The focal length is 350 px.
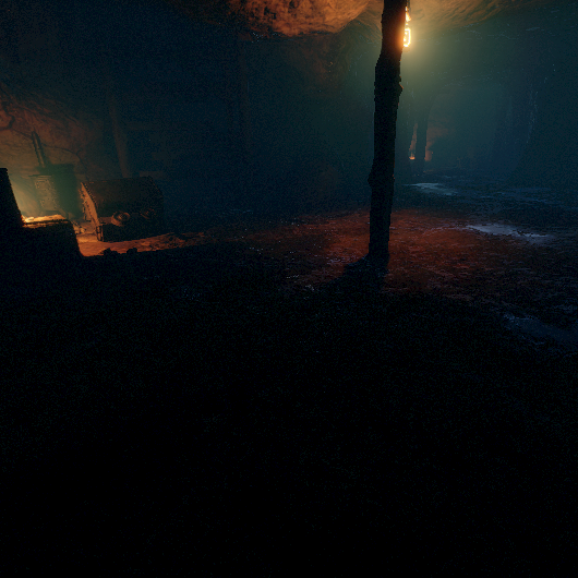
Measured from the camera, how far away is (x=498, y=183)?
1457cm

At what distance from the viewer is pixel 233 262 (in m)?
6.33

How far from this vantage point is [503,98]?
17405mm

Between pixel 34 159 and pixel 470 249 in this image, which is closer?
pixel 470 249

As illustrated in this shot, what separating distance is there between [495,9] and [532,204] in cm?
498

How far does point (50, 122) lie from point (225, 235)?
226 inches

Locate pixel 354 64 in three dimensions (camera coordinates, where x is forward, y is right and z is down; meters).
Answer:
(11.61, 2.28, -7.67)

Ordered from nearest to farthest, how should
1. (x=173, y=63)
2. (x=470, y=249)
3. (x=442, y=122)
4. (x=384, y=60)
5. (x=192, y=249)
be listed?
(x=384, y=60) < (x=470, y=249) < (x=192, y=249) < (x=173, y=63) < (x=442, y=122)

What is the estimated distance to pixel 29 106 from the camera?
9.04 metres

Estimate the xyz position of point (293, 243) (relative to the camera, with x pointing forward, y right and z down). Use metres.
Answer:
(7.43, 0.13, -0.99)

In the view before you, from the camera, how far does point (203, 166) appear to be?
38.3 ft

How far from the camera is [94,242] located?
8054mm

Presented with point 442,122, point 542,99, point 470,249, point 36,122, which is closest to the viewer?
point 470,249

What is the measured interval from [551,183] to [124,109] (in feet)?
50.2

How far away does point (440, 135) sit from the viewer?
22234 mm

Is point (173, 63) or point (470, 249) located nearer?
point (470, 249)

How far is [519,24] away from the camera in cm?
1052

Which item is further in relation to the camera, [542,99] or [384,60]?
[542,99]

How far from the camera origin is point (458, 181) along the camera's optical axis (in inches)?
621

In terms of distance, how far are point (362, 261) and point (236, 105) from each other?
829cm

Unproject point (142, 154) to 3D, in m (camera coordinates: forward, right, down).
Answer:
(11.84, -4.84, -4.52)

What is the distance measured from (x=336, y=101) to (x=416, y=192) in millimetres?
4293

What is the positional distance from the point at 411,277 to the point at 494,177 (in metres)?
15.6
